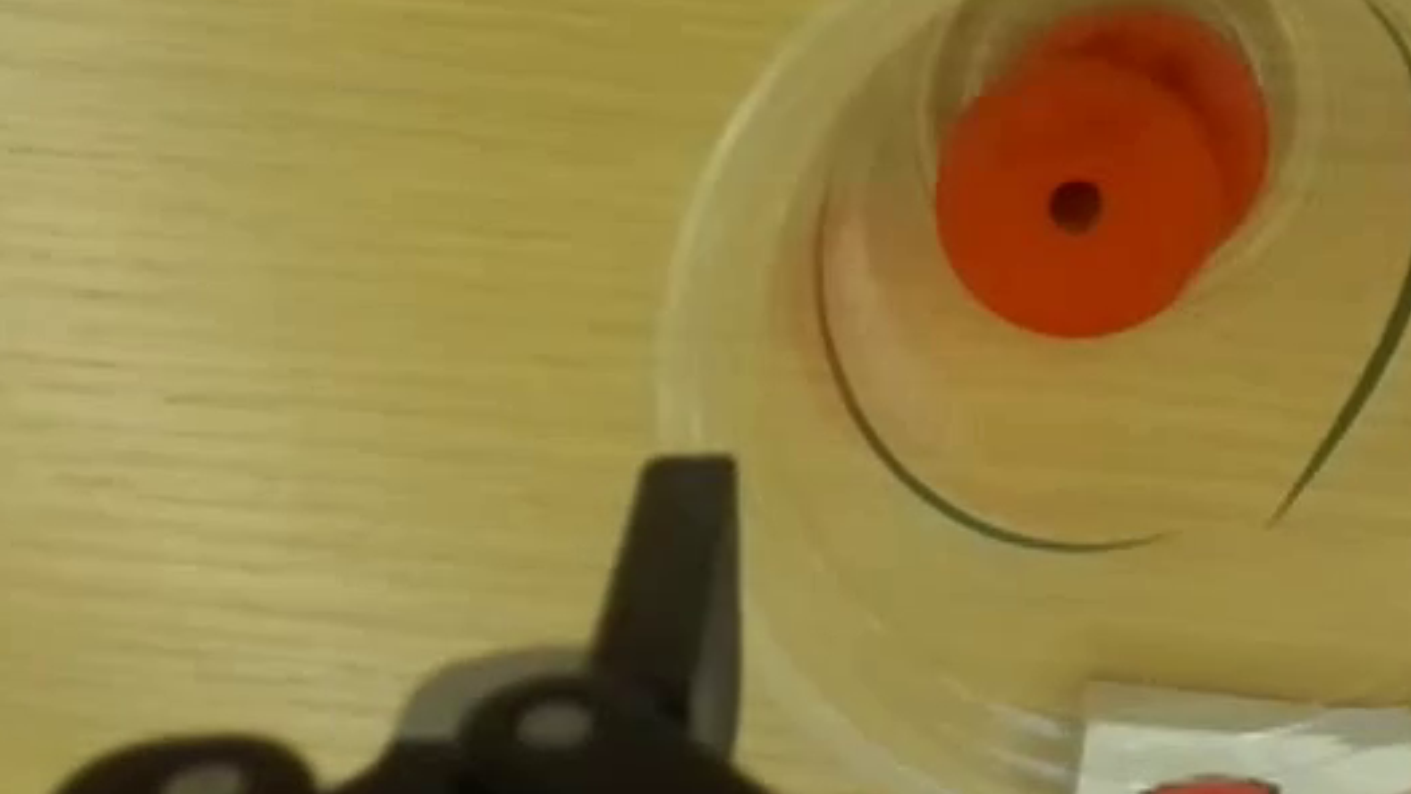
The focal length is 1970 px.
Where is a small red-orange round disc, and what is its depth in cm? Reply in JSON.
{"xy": [1077, 202], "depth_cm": 25.6}
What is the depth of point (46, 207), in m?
0.28
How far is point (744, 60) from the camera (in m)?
0.27
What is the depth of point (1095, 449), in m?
0.29
